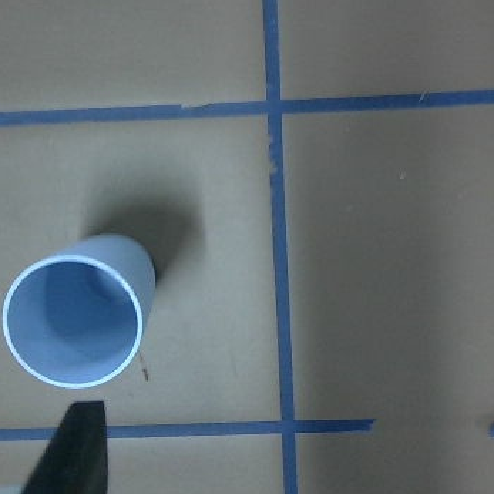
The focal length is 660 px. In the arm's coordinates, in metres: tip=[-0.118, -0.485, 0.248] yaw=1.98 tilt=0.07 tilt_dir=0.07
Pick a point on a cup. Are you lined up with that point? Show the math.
Cup: pixel (91, 282)
Going straight down, the gripper lands at: (283, 202)
Gap right in the picture ≈ -0.121 m
Gap up in the picture ≈ -0.047 m
Picture right, in the arm's axes = (cos(yaw), sin(yaw)) = (cos(1.98), sin(1.98)) = (-0.398, 0.917)
Picture up, in the arm's axes = (-sin(yaw), cos(yaw)) = (-0.917, -0.398)
Move = gap right × picture right + gap up × picture up = -0.121 × (-0.398, 0.917) + (-0.047) × (-0.917, -0.398) = (0.091, -0.092) m
Goal = tip + move = (-0.118, -0.485) + (0.091, -0.092) = (-0.027, -0.577) m
Distance to move = √(0.091² + (-0.092)²) = 0.129 m
Lined up (within 0.02 m)? 0.129 ≥ 0.02, so no
